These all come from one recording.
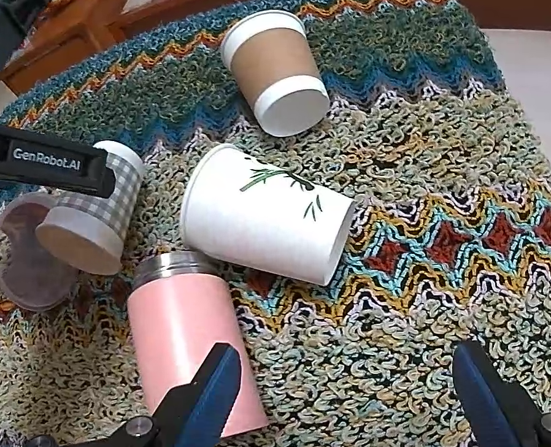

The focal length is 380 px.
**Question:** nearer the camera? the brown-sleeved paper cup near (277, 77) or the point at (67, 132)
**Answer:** The brown-sleeved paper cup near (277, 77).

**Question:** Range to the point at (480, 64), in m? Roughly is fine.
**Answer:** 0.28 metres.

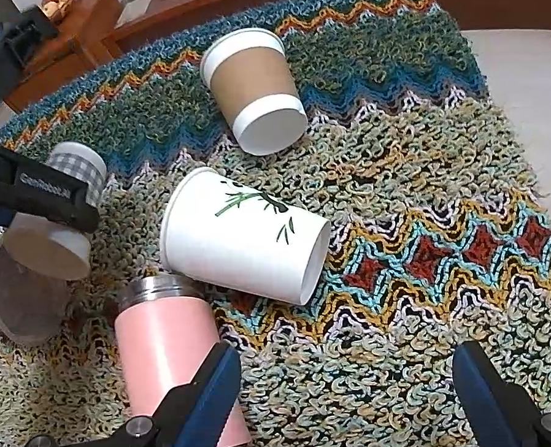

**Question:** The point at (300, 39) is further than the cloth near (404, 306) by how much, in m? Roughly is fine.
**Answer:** 0.13 metres.

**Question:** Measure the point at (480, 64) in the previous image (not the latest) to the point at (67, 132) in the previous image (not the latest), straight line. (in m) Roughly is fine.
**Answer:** 0.43 metres.

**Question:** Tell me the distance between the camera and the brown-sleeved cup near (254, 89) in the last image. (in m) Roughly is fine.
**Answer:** 0.25 metres.

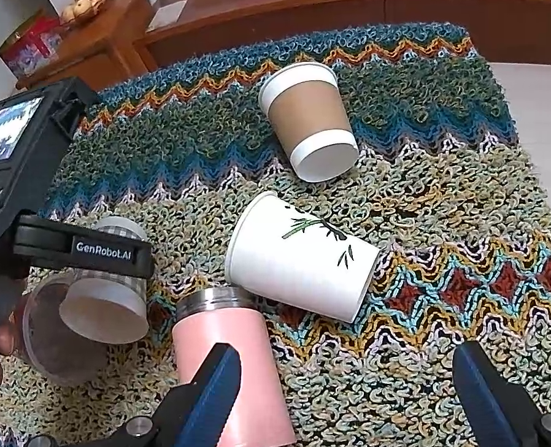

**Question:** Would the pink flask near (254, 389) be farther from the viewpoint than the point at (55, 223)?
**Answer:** Yes.

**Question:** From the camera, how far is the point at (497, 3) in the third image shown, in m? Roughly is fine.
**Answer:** 0.95 metres.

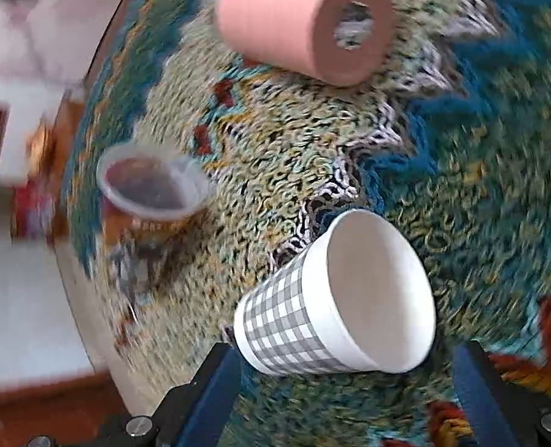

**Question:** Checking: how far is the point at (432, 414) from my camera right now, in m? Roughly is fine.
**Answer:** 0.17 metres.

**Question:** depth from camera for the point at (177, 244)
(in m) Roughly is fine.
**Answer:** 0.32 metres.

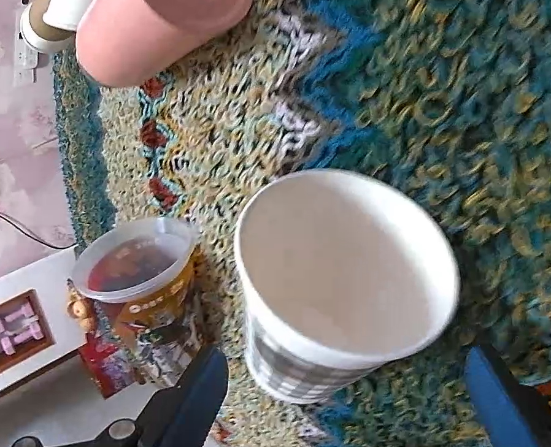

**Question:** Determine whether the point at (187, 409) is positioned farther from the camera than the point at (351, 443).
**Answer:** No.

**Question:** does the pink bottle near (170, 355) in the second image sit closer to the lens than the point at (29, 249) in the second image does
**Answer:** Yes.

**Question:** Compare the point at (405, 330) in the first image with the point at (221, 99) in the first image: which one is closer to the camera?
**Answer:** The point at (405, 330) in the first image.

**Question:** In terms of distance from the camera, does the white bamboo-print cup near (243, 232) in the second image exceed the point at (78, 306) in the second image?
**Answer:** No.

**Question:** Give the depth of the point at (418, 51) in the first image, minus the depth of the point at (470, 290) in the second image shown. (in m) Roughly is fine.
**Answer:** 0.09 metres.

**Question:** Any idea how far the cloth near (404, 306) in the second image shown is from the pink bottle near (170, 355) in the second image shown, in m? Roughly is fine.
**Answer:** 0.14 metres.

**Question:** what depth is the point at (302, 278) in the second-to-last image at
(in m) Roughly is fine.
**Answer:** 0.15 metres.

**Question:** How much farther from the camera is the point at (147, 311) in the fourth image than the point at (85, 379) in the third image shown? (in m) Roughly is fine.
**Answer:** 0.08 metres.

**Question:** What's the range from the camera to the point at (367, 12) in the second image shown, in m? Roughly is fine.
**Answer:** 0.35 metres.

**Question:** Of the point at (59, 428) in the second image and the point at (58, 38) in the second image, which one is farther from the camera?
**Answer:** The point at (58, 38) in the second image.

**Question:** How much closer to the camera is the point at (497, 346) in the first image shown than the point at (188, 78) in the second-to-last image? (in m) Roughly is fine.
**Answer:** 0.14 metres.

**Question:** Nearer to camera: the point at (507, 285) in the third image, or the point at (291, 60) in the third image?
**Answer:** The point at (507, 285) in the third image.

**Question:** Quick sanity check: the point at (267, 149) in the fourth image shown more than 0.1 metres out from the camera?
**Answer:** Yes.

